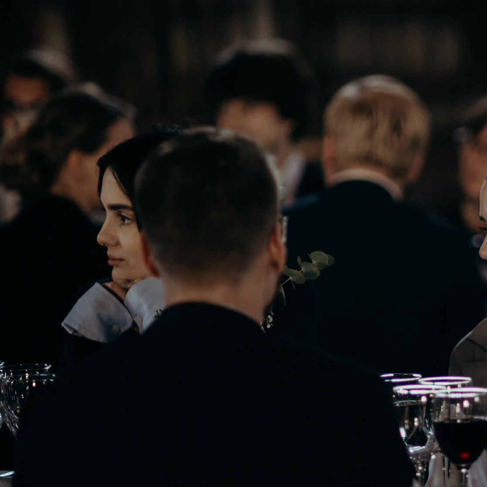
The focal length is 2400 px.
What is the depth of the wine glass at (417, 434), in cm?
315.6
